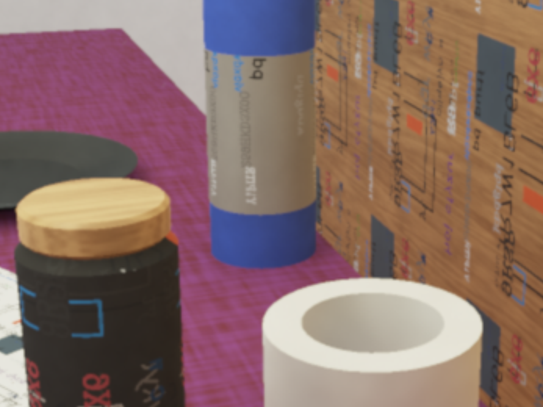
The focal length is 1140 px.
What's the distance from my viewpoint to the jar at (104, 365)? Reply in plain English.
The estimated depth of the jar at (104, 365) from the camera is 45.6 cm.
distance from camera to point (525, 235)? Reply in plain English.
Point (525, 235) sits 113.3 cm from the camera.
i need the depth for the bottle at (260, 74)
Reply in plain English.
The bottle at (260, 74) has a depth from the camera of 75.3 cm.
